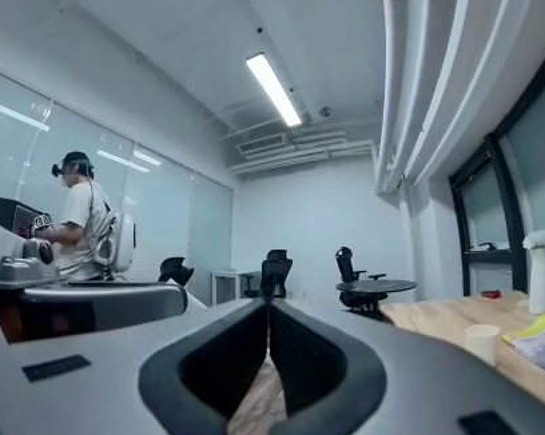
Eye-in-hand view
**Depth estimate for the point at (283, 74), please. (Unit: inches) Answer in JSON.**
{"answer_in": 88.2}

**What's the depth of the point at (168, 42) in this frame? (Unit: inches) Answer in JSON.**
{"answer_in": 68.8}

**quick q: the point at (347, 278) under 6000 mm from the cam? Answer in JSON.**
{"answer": true}

